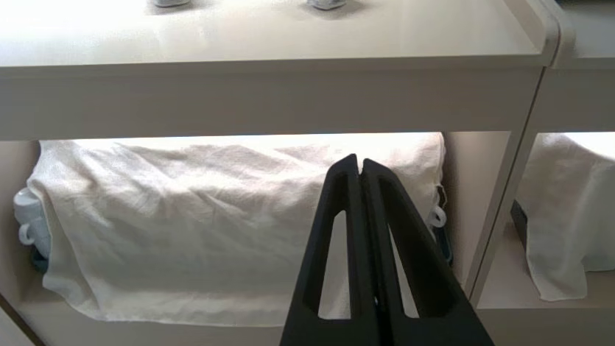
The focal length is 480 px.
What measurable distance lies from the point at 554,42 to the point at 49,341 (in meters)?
1.017

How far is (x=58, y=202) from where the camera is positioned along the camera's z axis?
2.770ft

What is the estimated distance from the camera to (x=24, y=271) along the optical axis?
0.901m

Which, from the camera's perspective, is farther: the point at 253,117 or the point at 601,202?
the point at 601,202

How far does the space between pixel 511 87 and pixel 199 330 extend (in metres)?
0.689

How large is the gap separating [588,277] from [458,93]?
1.828 feet

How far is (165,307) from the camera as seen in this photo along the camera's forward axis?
2.838 ft

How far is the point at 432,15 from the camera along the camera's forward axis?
58.0 centimetres

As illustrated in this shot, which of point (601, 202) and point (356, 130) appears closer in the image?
point (356, 130)

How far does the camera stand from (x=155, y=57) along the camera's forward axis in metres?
0.528

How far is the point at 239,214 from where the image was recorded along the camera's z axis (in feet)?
2.729

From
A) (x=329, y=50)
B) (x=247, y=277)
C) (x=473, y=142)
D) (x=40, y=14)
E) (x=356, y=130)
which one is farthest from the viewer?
(x=247, y=277)

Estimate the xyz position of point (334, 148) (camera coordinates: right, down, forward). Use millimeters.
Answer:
(47, -43, 842)

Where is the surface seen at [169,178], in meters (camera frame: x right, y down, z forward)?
(-0.244, 0.010, 0.859)

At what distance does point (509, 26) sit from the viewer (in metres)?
0.547

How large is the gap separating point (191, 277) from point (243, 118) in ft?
1.406

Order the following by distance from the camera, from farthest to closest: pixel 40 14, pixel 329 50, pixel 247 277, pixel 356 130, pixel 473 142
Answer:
pixel 247 277, pixel 473 142, pixel 40 14, pixel 356 130, pixel 329 50

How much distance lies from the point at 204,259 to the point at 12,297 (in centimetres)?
35.5

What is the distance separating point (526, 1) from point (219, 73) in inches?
13.87

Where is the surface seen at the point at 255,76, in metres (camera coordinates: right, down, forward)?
(-0.055, -0.104, 0.527)

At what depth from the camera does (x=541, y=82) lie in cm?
52.7

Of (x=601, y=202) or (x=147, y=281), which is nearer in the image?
(x=601, y=202)

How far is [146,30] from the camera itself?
22.92 inches
